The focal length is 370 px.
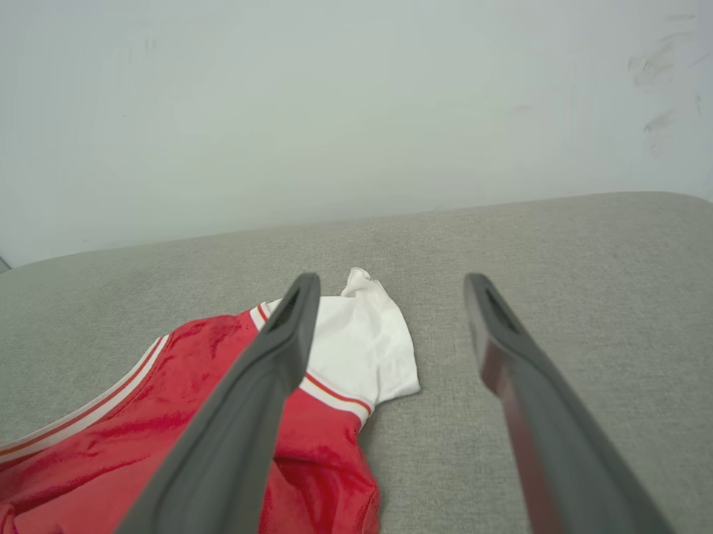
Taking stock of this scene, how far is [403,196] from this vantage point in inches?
25.52

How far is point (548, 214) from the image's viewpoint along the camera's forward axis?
1.346 feet

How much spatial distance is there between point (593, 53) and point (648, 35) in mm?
73

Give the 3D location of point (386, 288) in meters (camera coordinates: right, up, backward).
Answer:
(0.029, -0.020, -0.351)

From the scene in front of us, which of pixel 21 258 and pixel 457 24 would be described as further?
pixel 21 258

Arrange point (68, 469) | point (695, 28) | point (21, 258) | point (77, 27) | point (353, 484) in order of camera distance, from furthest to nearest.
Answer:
point (21, 258) → point (77, 27) → point (695, 28) → point (68, 469) → point (353, 484)

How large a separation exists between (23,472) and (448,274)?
0.37 metres

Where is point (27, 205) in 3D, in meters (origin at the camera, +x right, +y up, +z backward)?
(-0.702, 0.133, -0.800)

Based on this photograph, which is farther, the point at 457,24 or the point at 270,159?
the point at 270,159

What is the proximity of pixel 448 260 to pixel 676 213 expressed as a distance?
26.8 centimetres

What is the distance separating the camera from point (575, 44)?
18.52 inches

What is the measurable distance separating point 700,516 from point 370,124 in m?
0.57

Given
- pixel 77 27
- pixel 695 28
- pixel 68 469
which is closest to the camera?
pixel 68 469

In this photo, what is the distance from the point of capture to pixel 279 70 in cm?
55.6

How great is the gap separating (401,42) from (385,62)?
0.116 feet

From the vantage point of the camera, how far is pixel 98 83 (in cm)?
61.3

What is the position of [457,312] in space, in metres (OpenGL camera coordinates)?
(0.087, -0.039, -0.307)

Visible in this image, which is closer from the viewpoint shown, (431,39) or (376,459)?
(376,459)

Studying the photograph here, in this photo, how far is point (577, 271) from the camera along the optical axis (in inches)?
12.61

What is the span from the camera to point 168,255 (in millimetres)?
523

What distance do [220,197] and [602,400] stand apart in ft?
2.22

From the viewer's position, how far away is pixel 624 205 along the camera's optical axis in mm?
399

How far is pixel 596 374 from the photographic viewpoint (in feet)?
0.78
